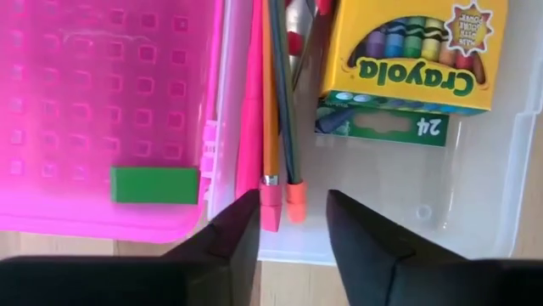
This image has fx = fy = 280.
To bring the tiny green eraser at (142, 184) into the middle of the view after focusing on the pencil at (270, 187), should I tell the operator to pan right or left?

left

If this photo were flipped left-to-right, would the tiny green eraser at (142, 184) be to the left or right of the pencil at (270, 187)?

right

